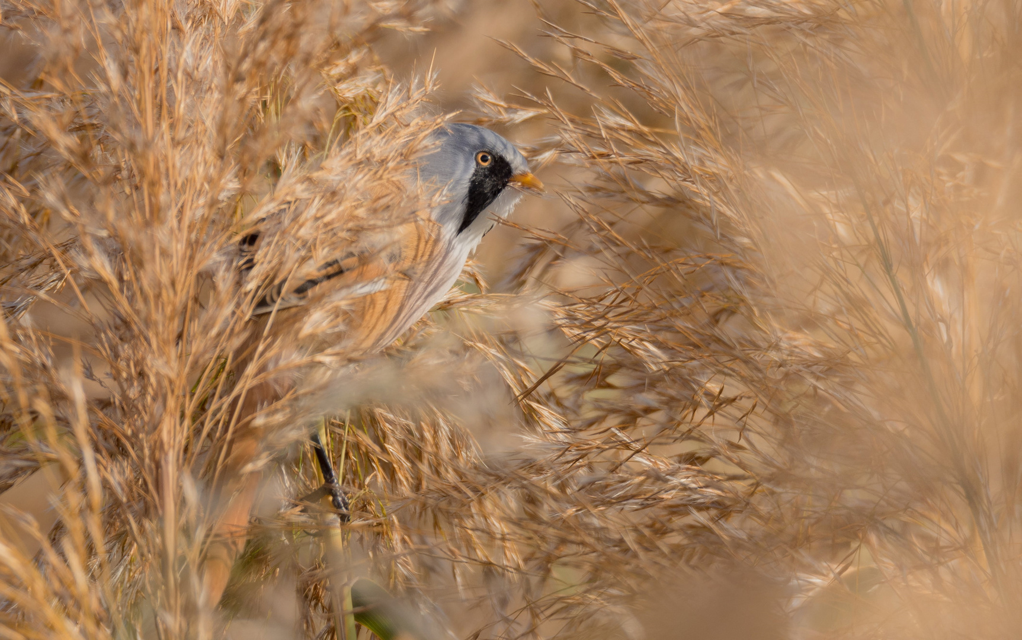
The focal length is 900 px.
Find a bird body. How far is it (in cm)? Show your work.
Pixel: (364, 296)
Edges: (204, 590), (495, 136)
Size in the image = √((495 - 204)² + (590 - 136)²) = 539 px
Actual size ≈ 12.5 cm
Distance from the camera = focal length × actual size / size in the image = 900 × 12.5 / 539 = 20.9 cm
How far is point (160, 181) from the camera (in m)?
0.158
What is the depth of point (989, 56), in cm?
19.6
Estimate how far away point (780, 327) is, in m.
0.203
